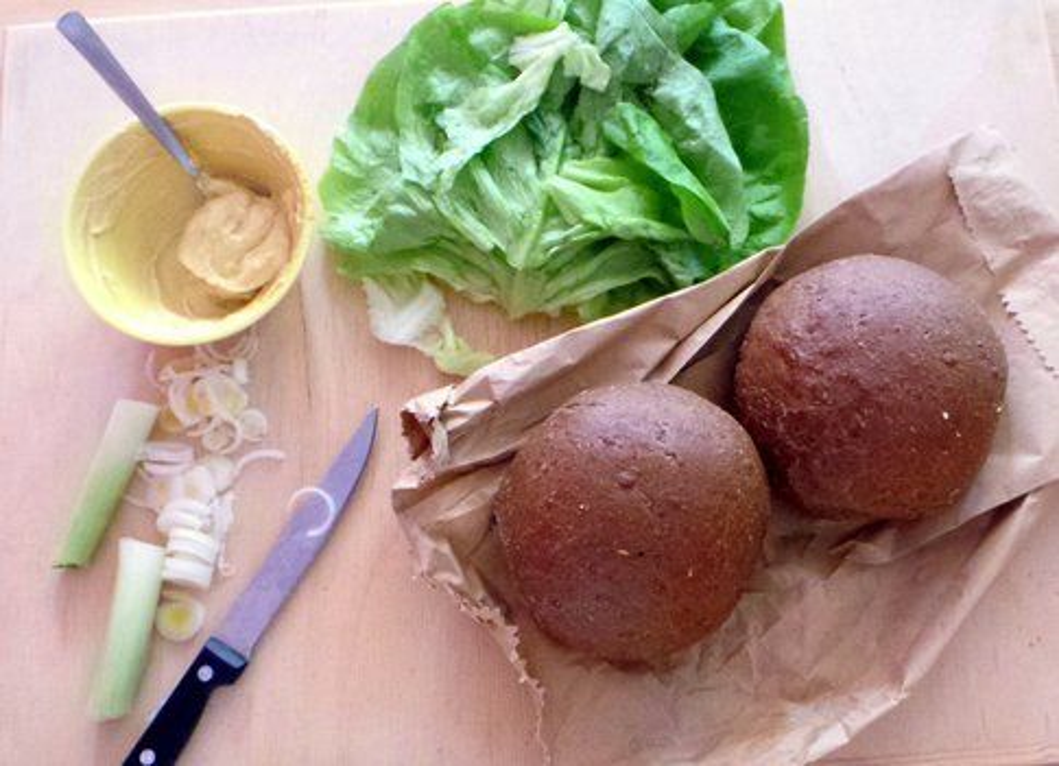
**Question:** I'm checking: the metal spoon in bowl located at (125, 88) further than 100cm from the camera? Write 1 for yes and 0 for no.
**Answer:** 0

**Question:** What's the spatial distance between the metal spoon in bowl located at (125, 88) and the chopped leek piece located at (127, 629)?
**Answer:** 21.1cm

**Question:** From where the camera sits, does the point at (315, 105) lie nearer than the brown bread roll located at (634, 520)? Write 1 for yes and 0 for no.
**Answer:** 0

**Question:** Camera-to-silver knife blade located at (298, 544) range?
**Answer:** 69.2cm

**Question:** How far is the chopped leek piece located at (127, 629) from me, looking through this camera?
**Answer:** 68.3cm

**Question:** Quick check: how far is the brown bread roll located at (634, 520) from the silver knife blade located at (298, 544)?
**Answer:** 14.8cm

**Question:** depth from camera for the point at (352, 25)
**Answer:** 74.5cm

